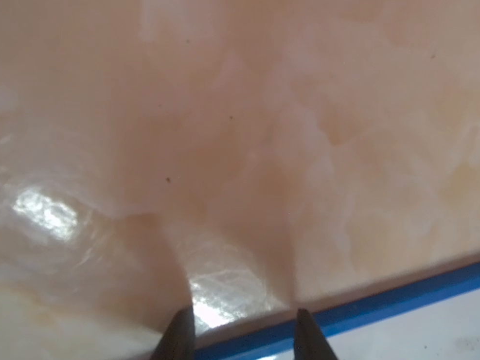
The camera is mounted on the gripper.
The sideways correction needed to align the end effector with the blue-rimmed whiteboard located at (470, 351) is 0.082 m right.
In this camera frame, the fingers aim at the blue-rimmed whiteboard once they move down.
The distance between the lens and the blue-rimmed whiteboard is 0.120 m.
